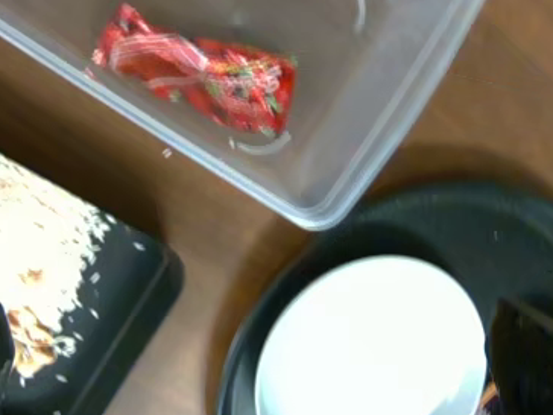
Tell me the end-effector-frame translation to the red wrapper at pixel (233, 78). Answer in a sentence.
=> It's 0.6 inches left, 1.2 inches down and 9.9 inches forward.
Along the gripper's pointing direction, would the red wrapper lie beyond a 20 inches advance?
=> no
